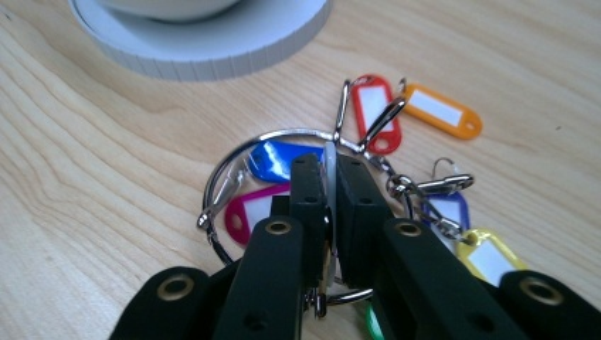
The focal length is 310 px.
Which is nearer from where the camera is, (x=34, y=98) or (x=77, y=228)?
(x=77, y=228)

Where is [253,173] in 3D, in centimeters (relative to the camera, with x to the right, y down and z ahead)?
(-2.3, 0.2, 14.9)

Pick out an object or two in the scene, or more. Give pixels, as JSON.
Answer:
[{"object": "key ring", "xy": [296, 132]}]

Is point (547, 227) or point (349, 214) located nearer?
point (349, 214)

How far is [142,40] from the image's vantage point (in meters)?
0.169

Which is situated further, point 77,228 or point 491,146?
point 491,146

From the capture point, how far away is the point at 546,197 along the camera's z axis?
149mm

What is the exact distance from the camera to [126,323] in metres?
0.049

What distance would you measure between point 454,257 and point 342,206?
1.29 inches

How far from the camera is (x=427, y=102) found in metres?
0.165

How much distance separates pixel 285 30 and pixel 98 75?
4.33 inches

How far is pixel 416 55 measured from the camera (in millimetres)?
188

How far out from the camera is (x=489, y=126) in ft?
0.547

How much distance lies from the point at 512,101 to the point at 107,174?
0.221 m

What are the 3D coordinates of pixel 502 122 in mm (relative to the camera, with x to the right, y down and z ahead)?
(111, -26, 168)

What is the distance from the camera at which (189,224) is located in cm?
13.9

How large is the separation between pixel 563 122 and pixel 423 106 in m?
0.081

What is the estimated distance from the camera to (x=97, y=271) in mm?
130
